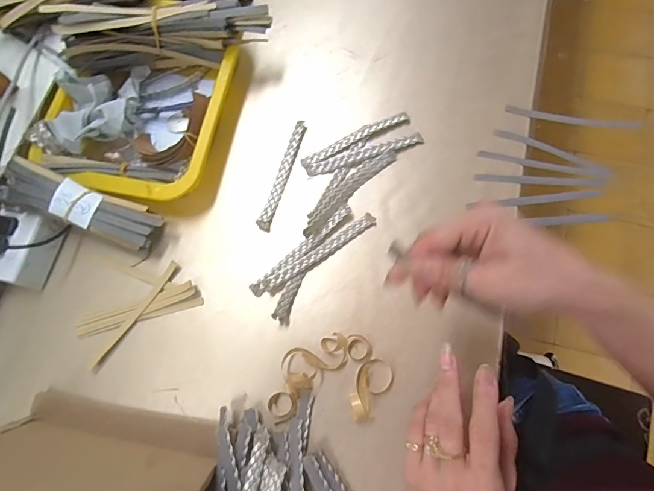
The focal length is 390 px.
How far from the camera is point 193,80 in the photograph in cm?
48.1

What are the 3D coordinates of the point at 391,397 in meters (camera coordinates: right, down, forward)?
(0.062, 0.145, 0.374)

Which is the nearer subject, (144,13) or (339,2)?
(144,13)

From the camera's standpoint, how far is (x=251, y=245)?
0.425 m

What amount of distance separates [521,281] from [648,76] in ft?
4.827

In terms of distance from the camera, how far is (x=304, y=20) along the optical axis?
50.4 centimetres

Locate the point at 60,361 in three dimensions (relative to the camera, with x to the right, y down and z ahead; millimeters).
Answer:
(-271, 117, 400)

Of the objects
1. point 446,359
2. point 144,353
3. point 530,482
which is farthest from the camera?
point 144,353

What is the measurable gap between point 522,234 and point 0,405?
1.617 feet

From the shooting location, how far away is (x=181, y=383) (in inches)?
15.41

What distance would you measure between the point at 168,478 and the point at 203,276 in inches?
7.25

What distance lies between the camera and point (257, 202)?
0.438 meters

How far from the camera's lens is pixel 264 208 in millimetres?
435

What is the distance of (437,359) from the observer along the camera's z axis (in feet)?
1.245

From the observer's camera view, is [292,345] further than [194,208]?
No

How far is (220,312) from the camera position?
40.3 centimetres

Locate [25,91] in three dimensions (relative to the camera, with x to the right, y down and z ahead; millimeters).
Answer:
(-350, -178, 456)

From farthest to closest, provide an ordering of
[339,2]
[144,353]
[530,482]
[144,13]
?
[339,2] → [144,13] → [144,353] → [530,482]

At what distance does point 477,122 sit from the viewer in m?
0.439

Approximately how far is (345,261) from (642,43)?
152.2cm

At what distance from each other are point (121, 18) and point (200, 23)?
9.2cm

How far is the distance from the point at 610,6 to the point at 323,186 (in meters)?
1.498

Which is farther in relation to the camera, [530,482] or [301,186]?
[301,186]
